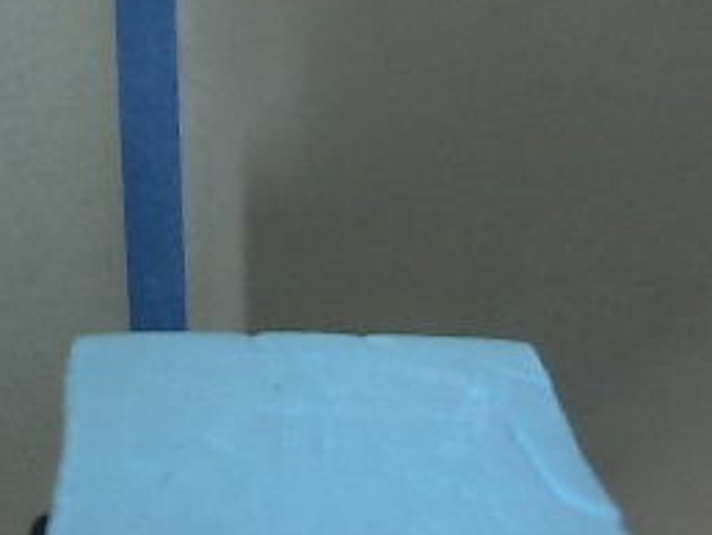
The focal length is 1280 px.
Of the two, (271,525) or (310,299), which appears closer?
(271,525)

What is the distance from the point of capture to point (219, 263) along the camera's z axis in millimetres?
219

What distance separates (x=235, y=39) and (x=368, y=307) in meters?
0.051

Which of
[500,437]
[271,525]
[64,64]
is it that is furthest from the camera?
[64,64]

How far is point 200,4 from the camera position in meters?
0.203

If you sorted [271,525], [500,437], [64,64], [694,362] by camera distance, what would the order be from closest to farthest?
[271,525], [500,437], [64,64], [694,362]

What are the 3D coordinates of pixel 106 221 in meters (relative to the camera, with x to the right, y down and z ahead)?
(-0.042, -0.007, 0.216)

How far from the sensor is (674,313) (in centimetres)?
22.3

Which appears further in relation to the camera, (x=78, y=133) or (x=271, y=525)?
(x=78, y=133)

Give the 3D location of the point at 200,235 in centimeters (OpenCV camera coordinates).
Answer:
(-2.6, -0.5, 21.7)

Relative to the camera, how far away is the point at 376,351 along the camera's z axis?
0.174m

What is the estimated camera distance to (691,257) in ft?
0.721

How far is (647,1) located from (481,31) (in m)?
0.026

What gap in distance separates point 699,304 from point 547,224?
2.9 cm

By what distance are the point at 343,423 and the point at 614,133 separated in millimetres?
81

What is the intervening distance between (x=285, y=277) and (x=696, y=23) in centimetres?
7.8

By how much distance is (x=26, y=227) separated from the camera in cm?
21.6

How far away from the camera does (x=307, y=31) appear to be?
0.205 meters

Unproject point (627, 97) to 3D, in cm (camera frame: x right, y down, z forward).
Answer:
(4.3, -2.7, 21.0)

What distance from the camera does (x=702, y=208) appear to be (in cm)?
21.7

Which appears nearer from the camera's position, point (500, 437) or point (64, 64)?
point (500, 437)

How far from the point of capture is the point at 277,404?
159mm

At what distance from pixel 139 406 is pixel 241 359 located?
0.74 inches
